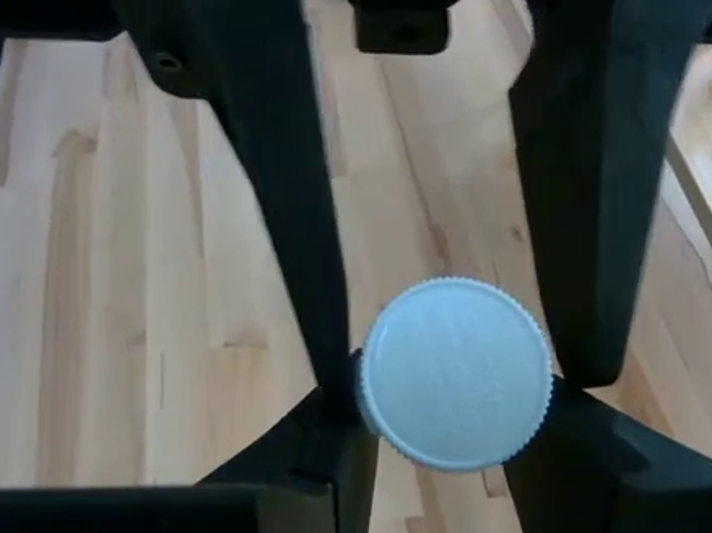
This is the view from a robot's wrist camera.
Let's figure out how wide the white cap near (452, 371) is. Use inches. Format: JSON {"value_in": 1.0}
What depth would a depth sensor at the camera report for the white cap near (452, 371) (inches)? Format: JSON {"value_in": 2.7}
